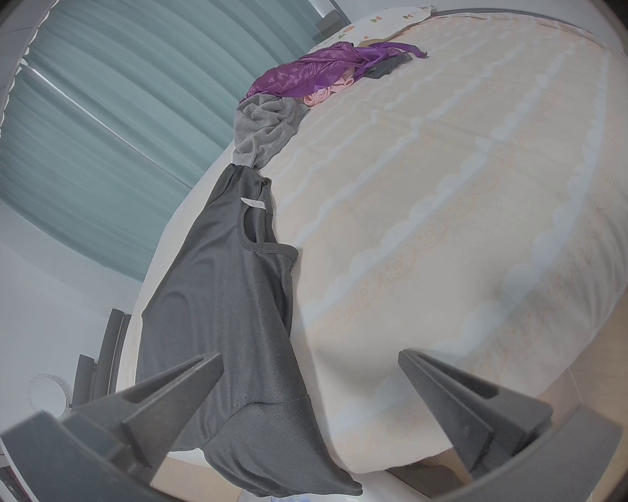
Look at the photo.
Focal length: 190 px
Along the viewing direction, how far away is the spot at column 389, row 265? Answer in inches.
4.9in
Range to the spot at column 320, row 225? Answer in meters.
0.187m
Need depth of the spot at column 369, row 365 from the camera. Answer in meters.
0.101m
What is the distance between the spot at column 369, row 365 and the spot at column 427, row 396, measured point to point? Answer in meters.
0.044m
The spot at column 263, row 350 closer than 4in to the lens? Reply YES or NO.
NO
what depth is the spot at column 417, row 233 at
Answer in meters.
0.122m
